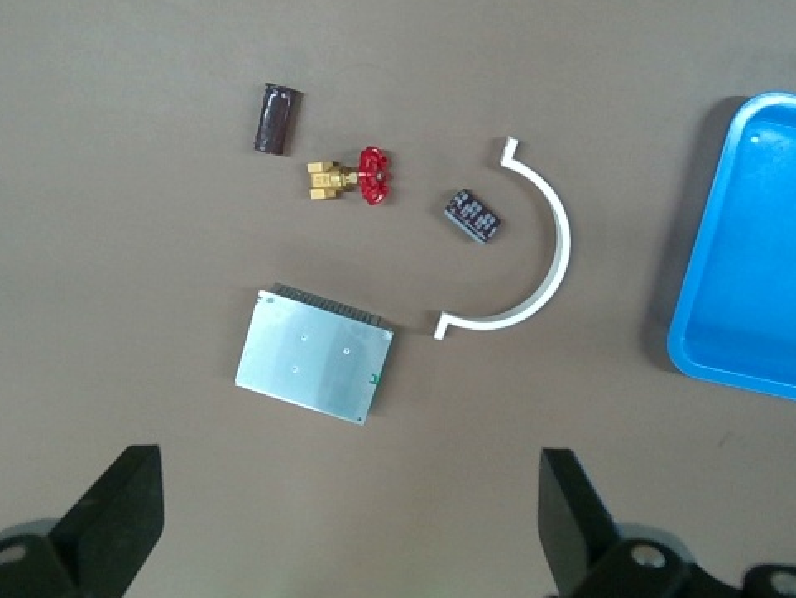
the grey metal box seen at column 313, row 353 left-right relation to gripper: left
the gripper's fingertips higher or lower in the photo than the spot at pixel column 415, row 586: higher
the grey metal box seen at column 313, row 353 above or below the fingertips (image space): above
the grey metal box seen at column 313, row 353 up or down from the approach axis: down
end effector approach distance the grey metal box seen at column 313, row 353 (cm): 43.0
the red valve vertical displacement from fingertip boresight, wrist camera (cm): 8.4 up
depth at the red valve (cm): 56.4
